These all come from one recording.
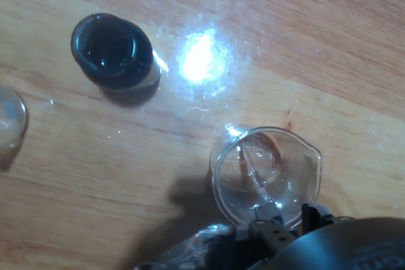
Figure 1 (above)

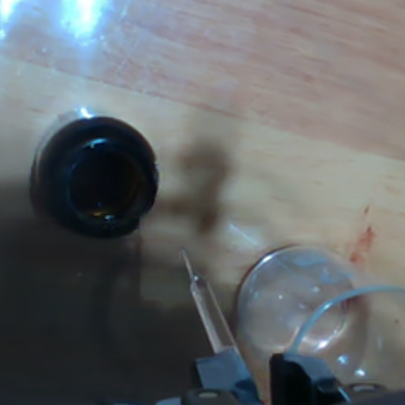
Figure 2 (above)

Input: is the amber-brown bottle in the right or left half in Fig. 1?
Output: left
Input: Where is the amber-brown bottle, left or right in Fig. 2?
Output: left
